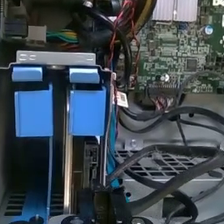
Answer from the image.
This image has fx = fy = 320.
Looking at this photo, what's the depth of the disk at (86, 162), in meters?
Roughly 0.19 m.
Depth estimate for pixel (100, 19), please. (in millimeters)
Roughly 239 mm.
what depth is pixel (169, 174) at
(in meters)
Roughly 0.28 m.
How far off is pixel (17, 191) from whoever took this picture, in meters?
Roughly 0.26 m.
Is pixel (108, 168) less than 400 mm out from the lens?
Yes.
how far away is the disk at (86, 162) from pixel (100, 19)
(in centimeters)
Roughly 11 cm.
